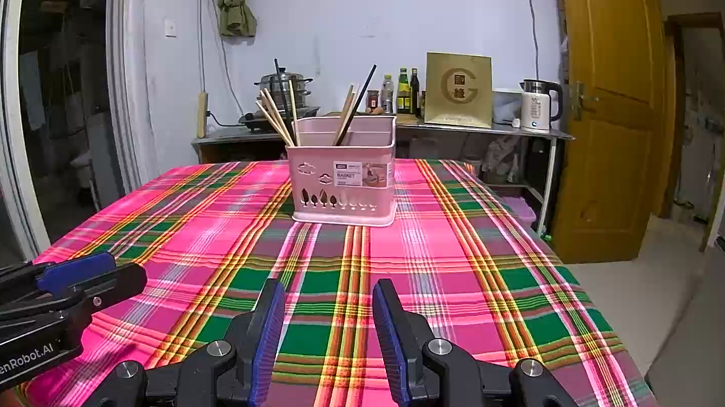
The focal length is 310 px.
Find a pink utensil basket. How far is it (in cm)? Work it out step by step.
Location: (343, 184)
Endpoints: (290, 171), (393, 171)
Span in pixels = 393 − 290 = 103 px
Physical span ≈ 14.0 cm
Distance from the camera = focal length × physical span ÷ span in pixels = 310 × 14.0 ÷ 103 = 42.1 cm
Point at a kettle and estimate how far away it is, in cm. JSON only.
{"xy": [535, 113], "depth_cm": 108.4}
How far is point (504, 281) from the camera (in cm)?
27.9
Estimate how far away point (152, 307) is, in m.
0.272
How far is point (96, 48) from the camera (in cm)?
197.3
